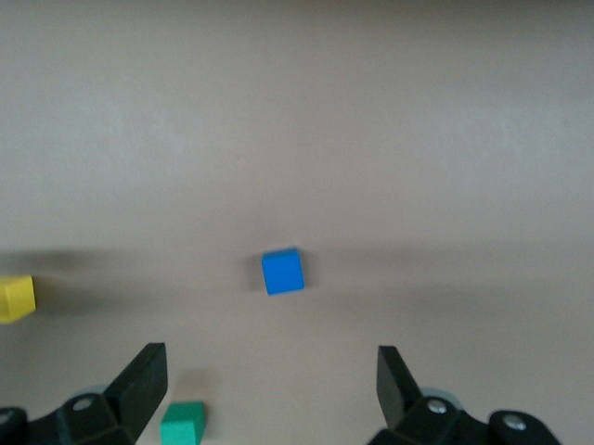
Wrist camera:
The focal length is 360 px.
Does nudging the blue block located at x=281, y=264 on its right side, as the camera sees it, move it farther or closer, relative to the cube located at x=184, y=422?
Closer
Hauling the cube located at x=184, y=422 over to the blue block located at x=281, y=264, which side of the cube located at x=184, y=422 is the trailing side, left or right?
Left
